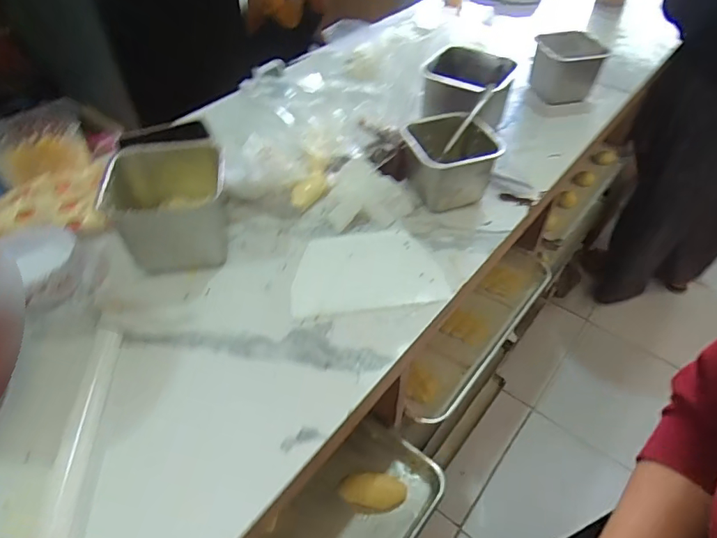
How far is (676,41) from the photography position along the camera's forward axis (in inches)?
42.33

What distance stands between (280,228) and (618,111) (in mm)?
709

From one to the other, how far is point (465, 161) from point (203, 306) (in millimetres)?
374

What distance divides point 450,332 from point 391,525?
0.32 meters

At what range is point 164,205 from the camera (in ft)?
2.14

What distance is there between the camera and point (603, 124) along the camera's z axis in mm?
861

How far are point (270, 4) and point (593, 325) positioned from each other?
6.599 ft

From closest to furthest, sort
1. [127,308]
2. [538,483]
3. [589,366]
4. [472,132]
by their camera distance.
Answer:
1. [127,308]
2. [472,132]
3. [538,483]
4. [589,366]

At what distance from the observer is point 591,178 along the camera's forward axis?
3.372 feet

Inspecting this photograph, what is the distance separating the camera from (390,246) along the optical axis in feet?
2.05

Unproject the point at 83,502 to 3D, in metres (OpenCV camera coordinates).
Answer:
(-0.255, 0.217, 0.439)

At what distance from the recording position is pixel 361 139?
0.73m

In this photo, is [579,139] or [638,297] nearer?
[579,139]

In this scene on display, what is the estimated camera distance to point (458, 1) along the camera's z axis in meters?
1.25

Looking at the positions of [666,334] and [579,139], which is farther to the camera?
[666,334]

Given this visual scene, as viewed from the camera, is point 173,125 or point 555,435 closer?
point 173,125

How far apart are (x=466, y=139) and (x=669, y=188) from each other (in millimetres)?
1046

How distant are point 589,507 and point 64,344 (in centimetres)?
122.0

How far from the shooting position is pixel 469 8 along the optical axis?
1.29 meters

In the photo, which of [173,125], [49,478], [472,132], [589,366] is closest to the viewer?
[49,478]

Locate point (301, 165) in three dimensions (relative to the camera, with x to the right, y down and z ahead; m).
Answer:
(-0.085, -0.153, 0.699)

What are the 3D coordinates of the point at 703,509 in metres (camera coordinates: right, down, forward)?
(0.242, 0.168, 0.331)

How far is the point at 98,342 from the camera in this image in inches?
20.57
